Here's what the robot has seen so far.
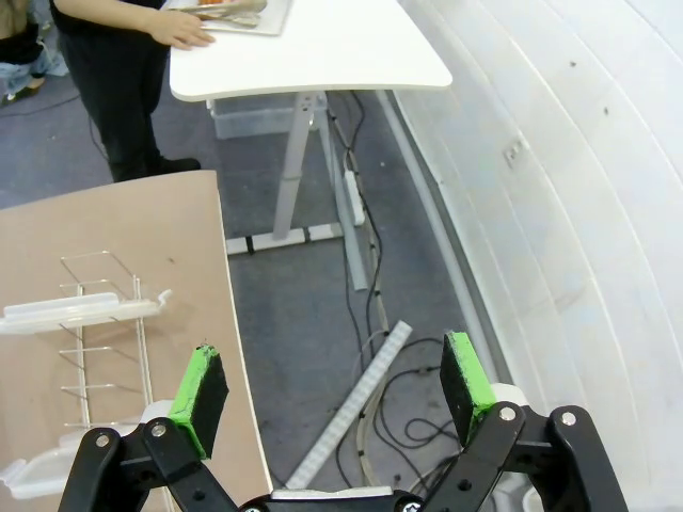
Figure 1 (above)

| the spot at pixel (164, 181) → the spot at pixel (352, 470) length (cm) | 119.2 |
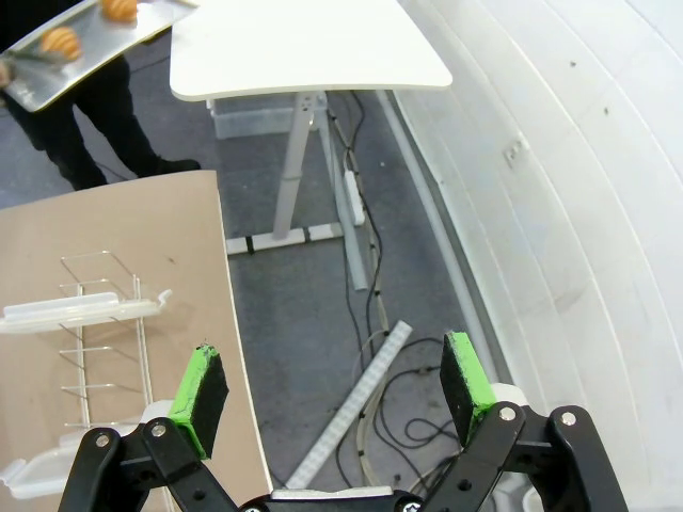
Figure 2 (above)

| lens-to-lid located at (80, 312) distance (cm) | 33.1 |
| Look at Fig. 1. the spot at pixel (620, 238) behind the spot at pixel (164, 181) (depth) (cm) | 40.8 |
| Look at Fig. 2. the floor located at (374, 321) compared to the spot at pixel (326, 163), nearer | floor located at (374, 321) |
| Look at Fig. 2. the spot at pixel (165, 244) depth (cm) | 49.7 |
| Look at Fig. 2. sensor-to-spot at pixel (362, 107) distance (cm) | 212.7 |
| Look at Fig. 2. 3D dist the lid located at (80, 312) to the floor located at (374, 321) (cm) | 130.3 |
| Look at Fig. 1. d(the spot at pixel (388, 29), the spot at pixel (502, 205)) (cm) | 83.7 |
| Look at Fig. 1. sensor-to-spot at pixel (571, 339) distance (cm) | 117.9 |
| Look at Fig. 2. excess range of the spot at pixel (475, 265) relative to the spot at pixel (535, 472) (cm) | 156.6 |
